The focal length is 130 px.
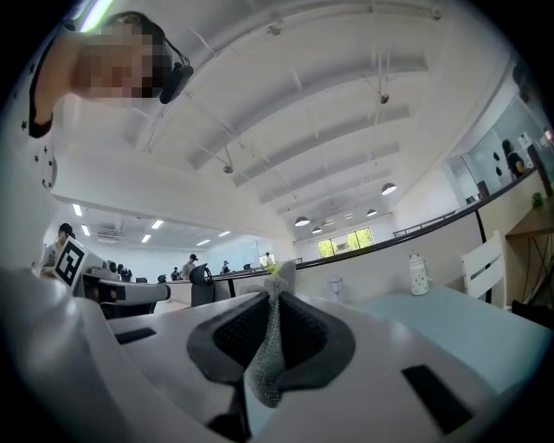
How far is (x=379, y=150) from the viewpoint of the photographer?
3337mm

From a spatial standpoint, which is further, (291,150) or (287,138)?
(291,150)

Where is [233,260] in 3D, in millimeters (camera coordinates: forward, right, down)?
(5600, -1979, 1596)

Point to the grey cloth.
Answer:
(266,341)

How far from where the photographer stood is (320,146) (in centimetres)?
298.6

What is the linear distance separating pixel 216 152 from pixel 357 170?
14.684 ft

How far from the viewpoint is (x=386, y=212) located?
457.3 centimetres

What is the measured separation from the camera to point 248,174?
11.871 ft

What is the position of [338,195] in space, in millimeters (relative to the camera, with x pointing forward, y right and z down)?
(5376, 2678, -1340)

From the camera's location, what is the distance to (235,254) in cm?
561.3

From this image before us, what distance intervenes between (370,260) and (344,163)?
173.38 inches

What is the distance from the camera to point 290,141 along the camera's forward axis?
9.502 feet

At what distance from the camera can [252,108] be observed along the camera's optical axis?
185.3 centimetres

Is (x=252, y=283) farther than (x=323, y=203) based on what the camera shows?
No

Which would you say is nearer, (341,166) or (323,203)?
(341,166)

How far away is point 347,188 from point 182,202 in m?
5.52

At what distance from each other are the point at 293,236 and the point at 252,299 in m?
6.12

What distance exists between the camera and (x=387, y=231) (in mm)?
4404
